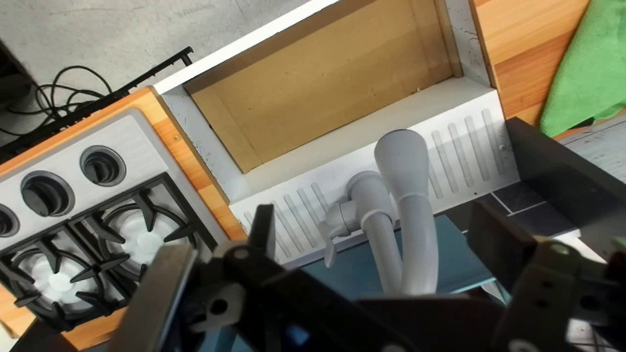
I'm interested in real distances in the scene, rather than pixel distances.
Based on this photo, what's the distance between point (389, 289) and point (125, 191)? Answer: 303 mm.
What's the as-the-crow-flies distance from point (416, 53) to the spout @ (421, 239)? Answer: 299 mm.
